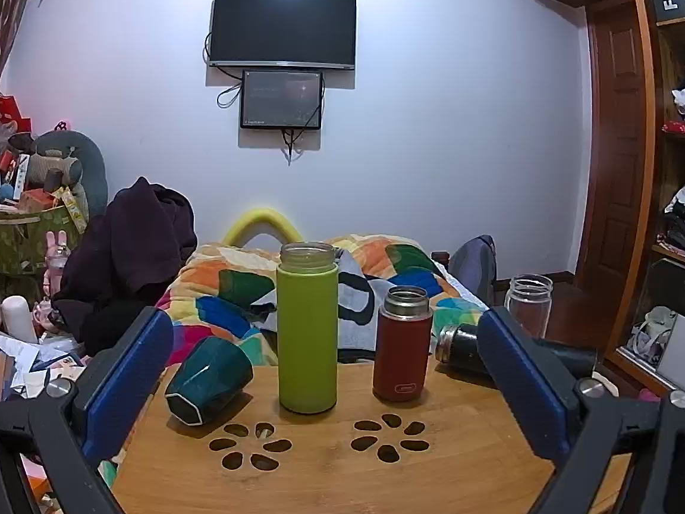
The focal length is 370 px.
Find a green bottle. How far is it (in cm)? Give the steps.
Location: (307, 273)
Opposite edges: (277, 328), (338, 328)
Apparent size = 338 - 277 = 61 px
True size: about 6.0 cm
Distance from the camera = focal length * true size / apparent size = 370 * 6.0 / 61 = 36.4 cm
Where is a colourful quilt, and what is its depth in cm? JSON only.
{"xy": [222, 284], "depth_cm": 88.1}
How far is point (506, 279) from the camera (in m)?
2.185
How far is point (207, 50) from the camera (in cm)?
168.3
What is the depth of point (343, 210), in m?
1.948
